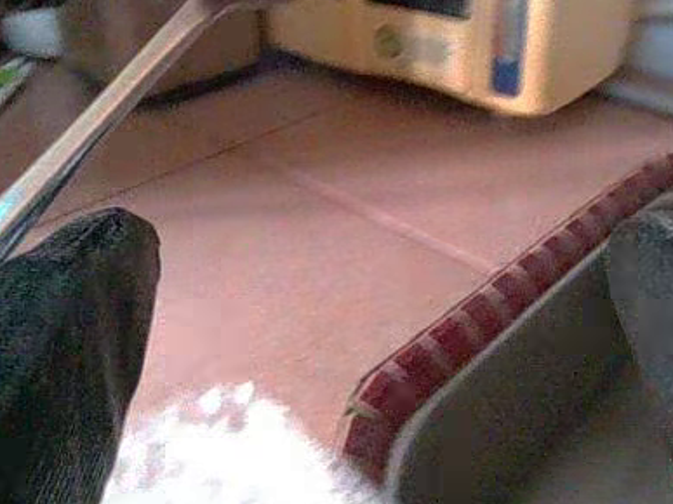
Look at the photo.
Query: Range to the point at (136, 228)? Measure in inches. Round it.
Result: roughly 4 inches
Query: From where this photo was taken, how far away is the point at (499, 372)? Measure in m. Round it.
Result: roughly 0.27 metres
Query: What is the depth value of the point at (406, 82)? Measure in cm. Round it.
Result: roughly 46 centimetres
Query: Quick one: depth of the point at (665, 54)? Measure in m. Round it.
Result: roughly 0.44 metres
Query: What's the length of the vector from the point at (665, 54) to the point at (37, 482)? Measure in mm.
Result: roughly 468 millimetres
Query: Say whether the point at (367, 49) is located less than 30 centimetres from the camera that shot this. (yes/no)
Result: no
